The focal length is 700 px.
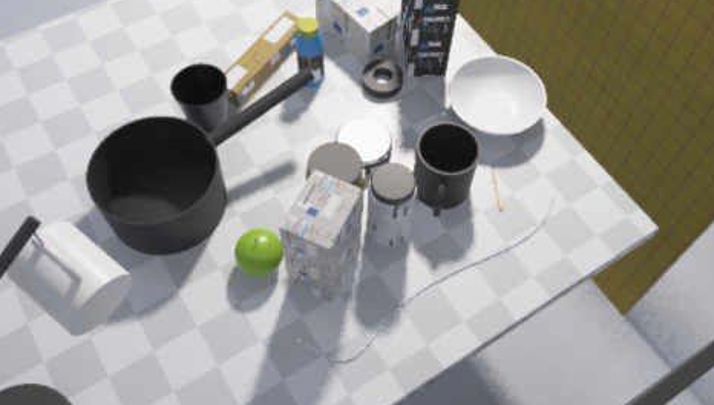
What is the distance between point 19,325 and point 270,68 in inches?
20.15

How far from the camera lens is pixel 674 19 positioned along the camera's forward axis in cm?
106.9

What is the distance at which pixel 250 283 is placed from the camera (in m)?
0.96

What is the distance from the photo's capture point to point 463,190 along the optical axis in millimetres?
984

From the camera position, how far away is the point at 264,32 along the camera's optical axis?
3.699 ft

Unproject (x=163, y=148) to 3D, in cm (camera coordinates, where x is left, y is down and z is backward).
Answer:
(28.2, -8.0, -103.3)

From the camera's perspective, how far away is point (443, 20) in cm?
102.5

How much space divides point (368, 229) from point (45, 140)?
507mm

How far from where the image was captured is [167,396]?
0.88m

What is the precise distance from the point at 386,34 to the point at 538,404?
89.0 centimetres

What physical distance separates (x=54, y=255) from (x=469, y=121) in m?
0.64

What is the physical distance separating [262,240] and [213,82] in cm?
28.1

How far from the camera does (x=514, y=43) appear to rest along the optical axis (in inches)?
58.48

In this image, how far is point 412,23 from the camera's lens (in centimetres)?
103.2

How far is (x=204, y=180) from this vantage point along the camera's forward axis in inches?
40.55

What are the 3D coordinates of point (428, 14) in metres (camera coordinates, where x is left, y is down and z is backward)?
(-0.105, -0.276, -1.013)

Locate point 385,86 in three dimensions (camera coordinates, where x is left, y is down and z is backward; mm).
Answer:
(-45, -184, -1101)
